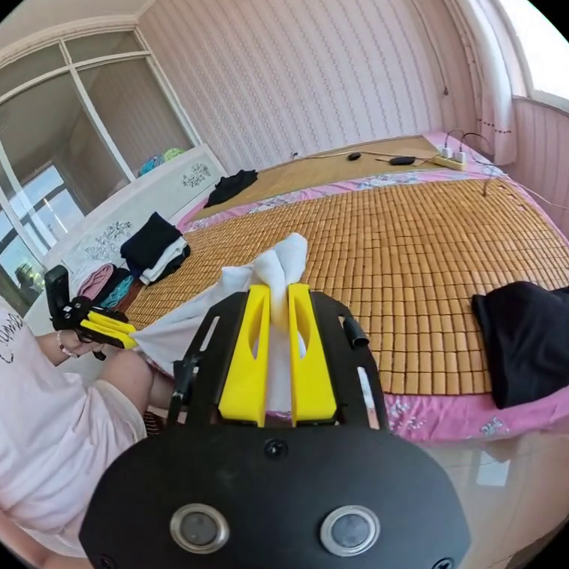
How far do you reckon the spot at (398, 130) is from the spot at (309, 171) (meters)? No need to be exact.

Roughly 1.1 metres

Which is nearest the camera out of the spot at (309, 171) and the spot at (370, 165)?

The spot at (370, 165)

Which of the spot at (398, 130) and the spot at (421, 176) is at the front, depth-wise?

The spot at (421, 176)

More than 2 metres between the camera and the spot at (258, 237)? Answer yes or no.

No

